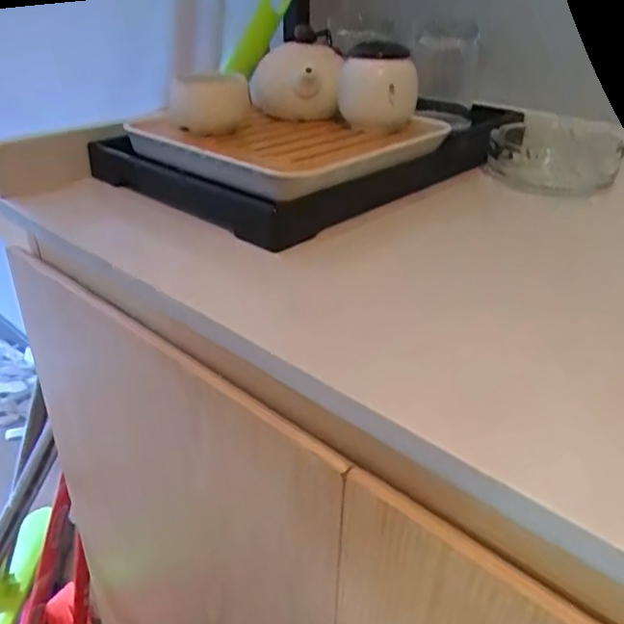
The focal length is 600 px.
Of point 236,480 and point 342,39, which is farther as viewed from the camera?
point 342,39

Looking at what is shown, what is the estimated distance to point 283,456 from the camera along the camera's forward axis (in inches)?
12.24

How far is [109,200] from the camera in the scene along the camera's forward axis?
48.4cm

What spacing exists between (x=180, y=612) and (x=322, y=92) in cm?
66.4

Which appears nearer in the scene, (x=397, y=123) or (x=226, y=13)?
(x=397, y=123)

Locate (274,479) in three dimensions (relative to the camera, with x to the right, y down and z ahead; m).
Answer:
(-0.021, 0.093, 0.334)

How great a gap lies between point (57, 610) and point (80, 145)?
85.7 cm

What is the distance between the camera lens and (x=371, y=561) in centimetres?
28.9

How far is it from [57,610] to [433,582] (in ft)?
3.15

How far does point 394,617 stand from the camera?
29.1cm

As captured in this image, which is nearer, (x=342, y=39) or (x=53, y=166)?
(x=53, y=166)

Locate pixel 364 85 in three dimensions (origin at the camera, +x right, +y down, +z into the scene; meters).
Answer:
(0.042, -0.180, 0.476)

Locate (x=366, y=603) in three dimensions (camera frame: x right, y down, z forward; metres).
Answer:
(0.028, 0.148, 0.305)

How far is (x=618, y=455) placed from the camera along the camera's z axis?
0.71 metres

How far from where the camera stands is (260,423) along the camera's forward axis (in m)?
0.31

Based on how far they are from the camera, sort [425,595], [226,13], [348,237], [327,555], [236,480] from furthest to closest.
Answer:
1. [226,13]
2. [348,237]
3. [236,480]
4. [327,555]
5. [425,595]

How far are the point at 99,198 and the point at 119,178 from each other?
2.6 cm

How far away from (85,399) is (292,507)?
321 mm

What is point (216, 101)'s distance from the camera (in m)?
0.60

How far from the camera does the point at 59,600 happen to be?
1006 millimetres

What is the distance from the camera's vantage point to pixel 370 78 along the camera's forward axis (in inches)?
18.66

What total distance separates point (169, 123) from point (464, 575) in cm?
47.8

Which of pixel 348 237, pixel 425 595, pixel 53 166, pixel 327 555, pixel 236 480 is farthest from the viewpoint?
pixel 53 166
